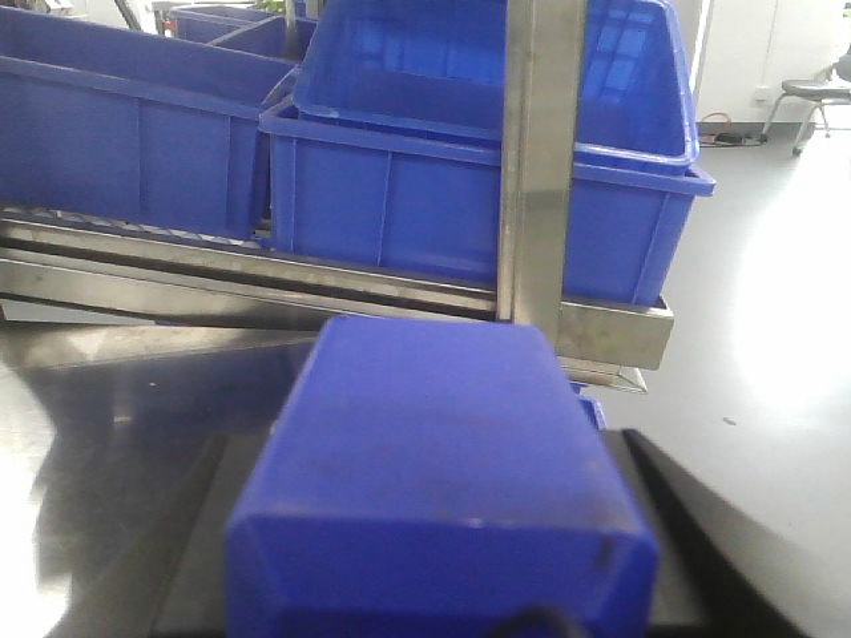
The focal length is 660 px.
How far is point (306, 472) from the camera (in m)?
0.075
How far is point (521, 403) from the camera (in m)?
0.092
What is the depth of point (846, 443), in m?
1.616
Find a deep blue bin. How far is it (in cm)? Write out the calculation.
Position in the image: (435, 491)
Endpoints: (250, 477), (620, 477)
Apparent size = 620 − 250 = 370 px
Physical size ≈ 4.2 cm
Distance from the camera = focal length × physical size ÷ apparent size = 660 × 4.2 ÷ 370 = 7.5 cm
